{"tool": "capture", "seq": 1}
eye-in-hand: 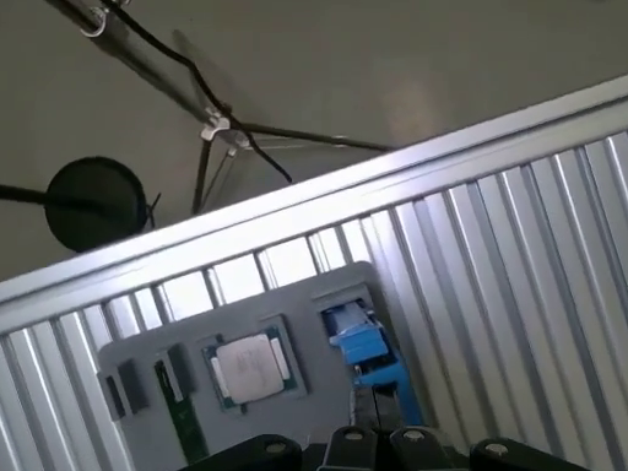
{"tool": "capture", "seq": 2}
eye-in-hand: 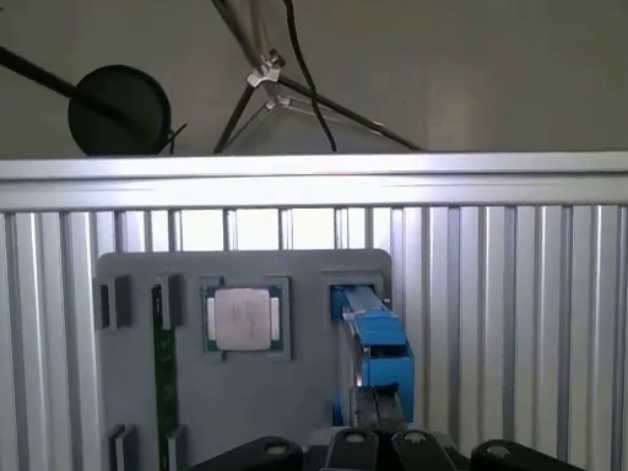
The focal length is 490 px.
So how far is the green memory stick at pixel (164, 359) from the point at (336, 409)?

12.3 cm

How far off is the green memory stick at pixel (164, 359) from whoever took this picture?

33.4 cm

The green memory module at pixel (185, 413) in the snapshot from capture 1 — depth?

33.4 cm

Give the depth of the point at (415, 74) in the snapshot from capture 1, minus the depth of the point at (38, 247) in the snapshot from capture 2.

79.3 cm

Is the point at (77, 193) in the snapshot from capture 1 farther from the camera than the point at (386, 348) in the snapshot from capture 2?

yes

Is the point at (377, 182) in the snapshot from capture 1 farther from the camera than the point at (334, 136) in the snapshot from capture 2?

no

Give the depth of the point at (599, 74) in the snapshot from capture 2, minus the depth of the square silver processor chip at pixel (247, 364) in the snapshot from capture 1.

79.1 cm

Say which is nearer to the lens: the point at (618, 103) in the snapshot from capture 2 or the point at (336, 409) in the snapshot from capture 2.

the point at (336, 409) in the snapshot from capture 2

